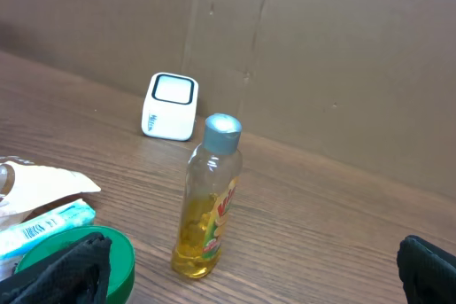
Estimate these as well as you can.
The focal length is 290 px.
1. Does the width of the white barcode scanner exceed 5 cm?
Yes.
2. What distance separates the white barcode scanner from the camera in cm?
51.2 cm.
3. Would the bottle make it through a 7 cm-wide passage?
Yes.
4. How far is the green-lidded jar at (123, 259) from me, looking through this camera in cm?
19.2 cm.
